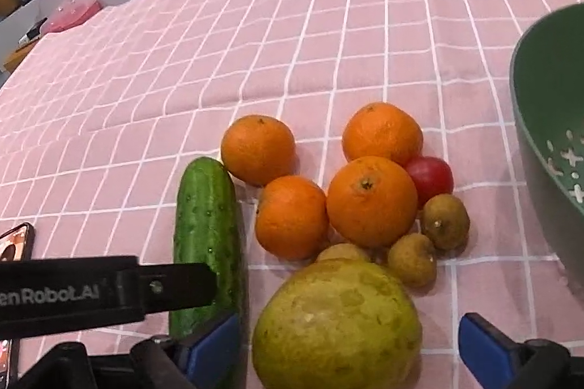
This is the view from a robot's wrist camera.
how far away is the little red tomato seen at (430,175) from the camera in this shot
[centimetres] 22.0 cm.
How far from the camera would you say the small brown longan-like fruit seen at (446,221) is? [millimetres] 203 mm.
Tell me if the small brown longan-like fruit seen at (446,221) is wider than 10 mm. Yep.
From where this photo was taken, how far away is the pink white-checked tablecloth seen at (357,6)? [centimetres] 38.0 cm.
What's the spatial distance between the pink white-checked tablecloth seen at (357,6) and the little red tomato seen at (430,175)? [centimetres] 24.7 cm.
